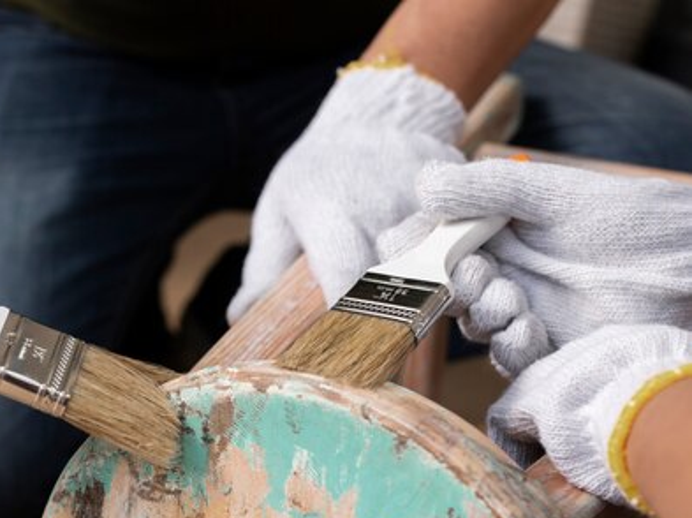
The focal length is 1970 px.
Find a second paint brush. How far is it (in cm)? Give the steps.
Pixel: (388, 309)
Opposite edges: (316, 374), (504, 217)
Span in the image = sqrt((504 - 316)^2 + (374 - 217)^2) = 245 px
True span ≈ 9.4 cm
Distance = focal length * true span / span in the image = 1970 * 9.4 / 245 = 75.6 cm
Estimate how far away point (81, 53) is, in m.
1.33
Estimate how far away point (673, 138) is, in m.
1.24
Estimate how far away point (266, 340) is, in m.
0.84
